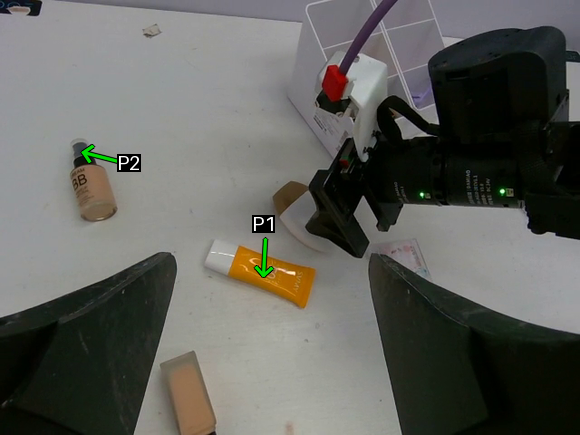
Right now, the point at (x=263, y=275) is 231 millimetres from the gripper tips.
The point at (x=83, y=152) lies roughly 338 millimetres from the fingertips.
